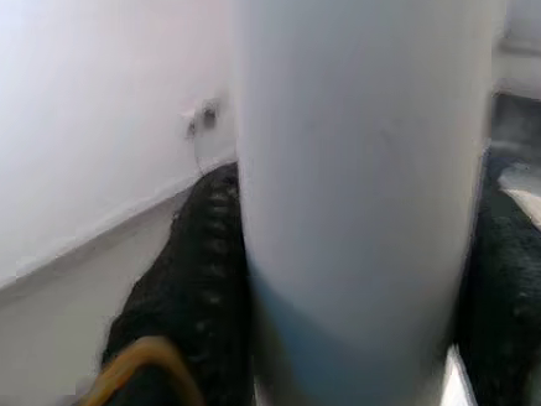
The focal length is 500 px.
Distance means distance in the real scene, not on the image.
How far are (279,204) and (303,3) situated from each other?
23 mm

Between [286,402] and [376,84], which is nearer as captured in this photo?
[376,84]

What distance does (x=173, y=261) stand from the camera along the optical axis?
68 millimetres

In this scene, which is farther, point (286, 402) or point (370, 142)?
point (286, 402)

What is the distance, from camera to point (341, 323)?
2.52 inches

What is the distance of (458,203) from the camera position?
0.059 m

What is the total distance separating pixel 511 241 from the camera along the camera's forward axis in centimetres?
6.6

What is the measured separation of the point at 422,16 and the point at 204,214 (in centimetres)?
4.0

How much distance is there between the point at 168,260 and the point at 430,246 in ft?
0.111

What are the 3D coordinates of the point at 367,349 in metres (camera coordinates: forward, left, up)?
(0.066, -0.013, -0.019)

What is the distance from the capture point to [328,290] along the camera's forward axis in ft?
0.204

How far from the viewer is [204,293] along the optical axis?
0.211 ft

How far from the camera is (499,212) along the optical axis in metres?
0.070

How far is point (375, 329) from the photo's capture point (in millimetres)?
64

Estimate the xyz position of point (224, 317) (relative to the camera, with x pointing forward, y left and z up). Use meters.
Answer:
(0.064, 0.006, -0.014)

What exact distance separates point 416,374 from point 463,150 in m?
0.032

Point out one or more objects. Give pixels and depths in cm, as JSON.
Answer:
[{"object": "leg", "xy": [357, 103], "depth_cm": 5.4}]
